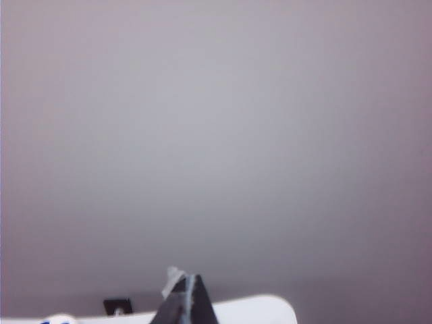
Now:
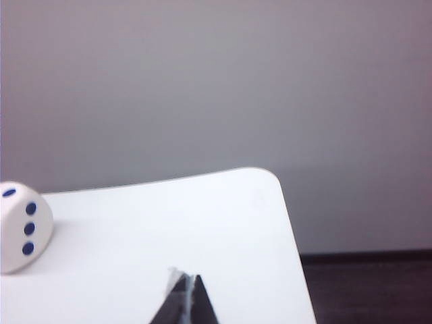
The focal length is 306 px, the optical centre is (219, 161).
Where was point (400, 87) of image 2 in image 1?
[404, 203]
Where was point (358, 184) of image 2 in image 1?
[378, 292]
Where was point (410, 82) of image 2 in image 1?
[412, 199]
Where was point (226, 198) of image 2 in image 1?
out of view
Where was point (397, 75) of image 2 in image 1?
[400, 193]
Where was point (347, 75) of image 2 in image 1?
[354, 193]
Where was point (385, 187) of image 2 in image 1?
[405, 295]
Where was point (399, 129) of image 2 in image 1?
[409, 239]
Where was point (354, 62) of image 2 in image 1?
[359, 182]
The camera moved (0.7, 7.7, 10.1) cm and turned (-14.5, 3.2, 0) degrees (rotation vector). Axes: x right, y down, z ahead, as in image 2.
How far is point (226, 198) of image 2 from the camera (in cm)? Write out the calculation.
In image 1: out of view, so can't triangulate
Estimated depth ≈ 45.6 cm
